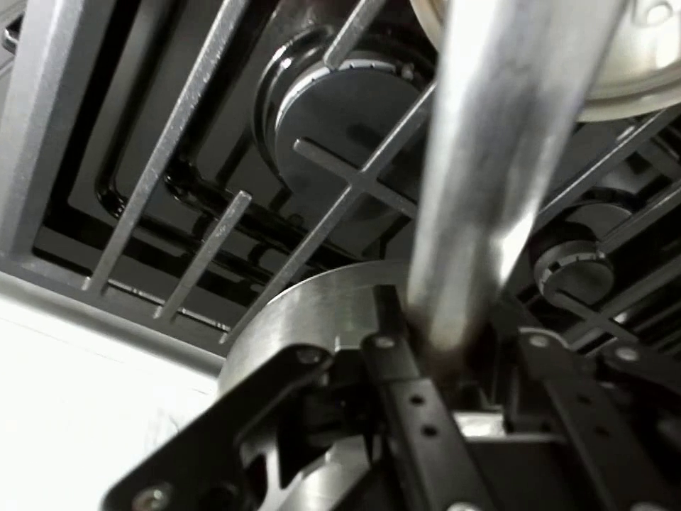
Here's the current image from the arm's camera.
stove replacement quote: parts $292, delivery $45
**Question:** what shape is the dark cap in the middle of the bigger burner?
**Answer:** it's round and flat, like a disc.

**Question:** Which of the spot at pixel x=142, y=414 or the burner at x=345, y=132 is the shorter distance from the camera?
**Answer:** the burner at x=345, y=132

**Question:** the depth at the spot at pixel x=317, y=453?
**Answer:** 120 millimetres

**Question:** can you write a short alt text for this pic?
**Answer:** a black robot gripper with a shiny metal bar between its fingers, above a gas stove.

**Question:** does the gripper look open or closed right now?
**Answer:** closed on a metal bar

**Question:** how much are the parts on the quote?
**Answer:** $292

